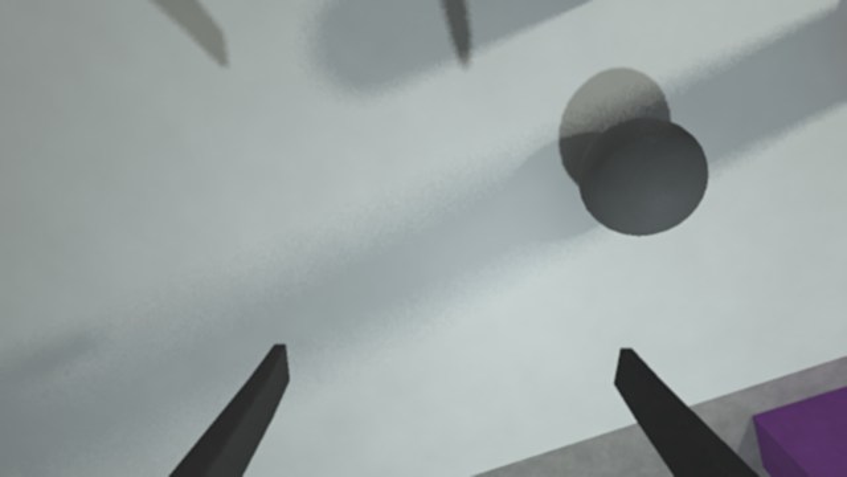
Can you see if the ball at x=643, y=176 is left of the fingertips? Reply YES or NO.
Answer:
NO
Which vertical way does the arm shift, in its camera's picture, to aim straight at the ball at x=643, y=176?
Answer:
up
how far left or right do the fingers have to go to be in line with the spot at x=657, y=276
Round it.
Answer:
15 cm right
Which direction, left or right, aligns the end effector with the spot at x=477, y=239?
Answer:
right
the spot at x=98, y=260 less than 10 cm from the end effector fingertips
Reply YES or NO.
Answer:
NO
How far from the camera would you say the ball at x=643, y=176 is? Round it.
Answer:
23 cm
